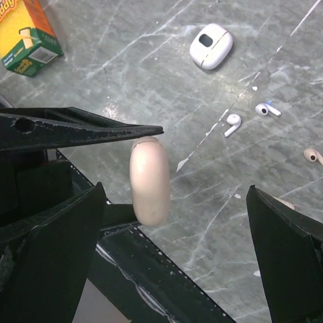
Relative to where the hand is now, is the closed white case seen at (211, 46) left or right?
right
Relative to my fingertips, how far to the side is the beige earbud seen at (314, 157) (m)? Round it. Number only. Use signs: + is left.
-0.16
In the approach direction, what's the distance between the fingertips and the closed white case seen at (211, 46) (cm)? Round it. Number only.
24
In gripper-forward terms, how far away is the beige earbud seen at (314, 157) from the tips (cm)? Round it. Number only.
13
